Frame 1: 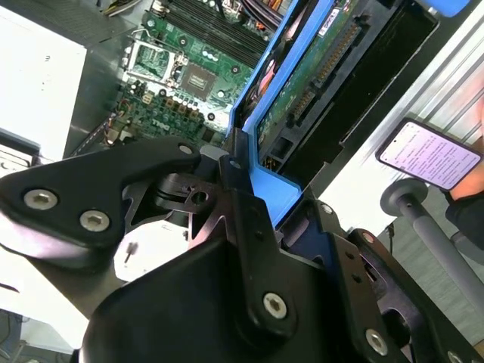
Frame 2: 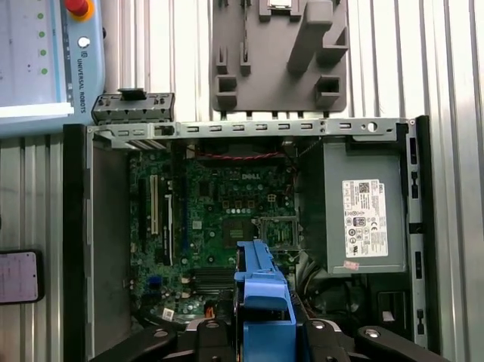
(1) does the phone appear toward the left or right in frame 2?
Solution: left
